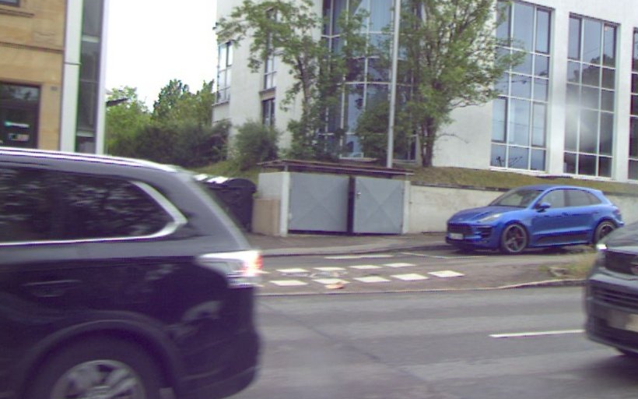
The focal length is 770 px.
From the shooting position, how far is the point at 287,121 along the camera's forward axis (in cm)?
2412

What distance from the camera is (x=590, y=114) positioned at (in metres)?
30.3

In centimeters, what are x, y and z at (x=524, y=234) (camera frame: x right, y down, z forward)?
(471, 78, 1754)

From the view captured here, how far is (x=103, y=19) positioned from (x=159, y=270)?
24597 millimetres

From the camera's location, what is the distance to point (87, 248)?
3.97m

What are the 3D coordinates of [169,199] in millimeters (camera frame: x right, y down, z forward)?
(-837, -3, 4311)

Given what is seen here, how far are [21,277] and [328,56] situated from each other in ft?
68.2

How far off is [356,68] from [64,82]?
10.1 metres

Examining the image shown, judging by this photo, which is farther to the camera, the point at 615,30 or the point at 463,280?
the point at 615,30

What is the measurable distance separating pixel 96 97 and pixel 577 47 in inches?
720

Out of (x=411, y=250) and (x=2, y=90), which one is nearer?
(x=411, y=250)

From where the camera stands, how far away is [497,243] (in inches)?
682

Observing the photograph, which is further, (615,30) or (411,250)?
(615,30)

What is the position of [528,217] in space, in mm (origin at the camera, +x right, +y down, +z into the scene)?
(4801, 388, 17490)

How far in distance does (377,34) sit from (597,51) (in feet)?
35.1

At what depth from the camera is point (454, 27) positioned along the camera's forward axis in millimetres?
23495

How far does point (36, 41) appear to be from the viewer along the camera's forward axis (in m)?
20.8

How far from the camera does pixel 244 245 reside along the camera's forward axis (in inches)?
182

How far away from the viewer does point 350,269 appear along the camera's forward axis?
41.1 feet

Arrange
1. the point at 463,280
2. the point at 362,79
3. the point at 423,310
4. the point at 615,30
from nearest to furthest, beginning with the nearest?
the point at 423,310
the point at 463,280
the point at 362,79
the point at 615,30

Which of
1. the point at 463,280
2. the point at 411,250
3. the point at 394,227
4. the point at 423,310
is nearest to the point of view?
the point at 423,310

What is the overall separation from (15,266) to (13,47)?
18.5 m

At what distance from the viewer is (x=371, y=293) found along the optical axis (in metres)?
10.1
